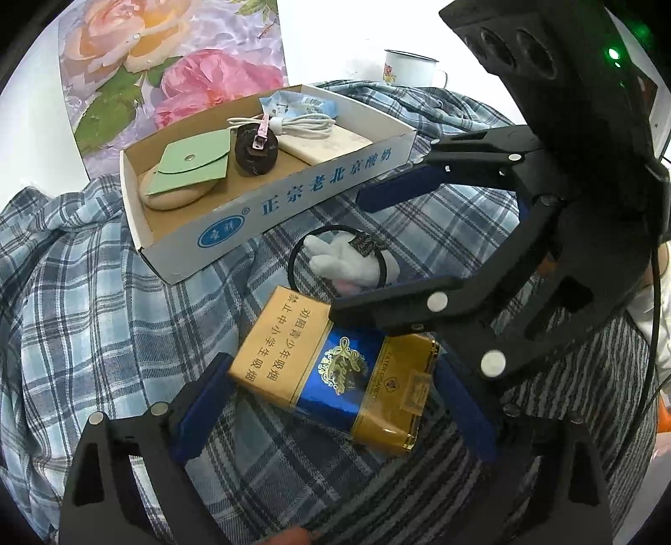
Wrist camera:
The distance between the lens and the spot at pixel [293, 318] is 11.8 cm.
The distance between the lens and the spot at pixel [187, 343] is 12.5 cm.
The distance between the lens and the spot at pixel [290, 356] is 10.7 cm.
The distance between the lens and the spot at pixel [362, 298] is 10.3 cm.
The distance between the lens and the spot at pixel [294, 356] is 10.7 cm.
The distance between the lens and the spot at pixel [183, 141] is 19.5 cm.
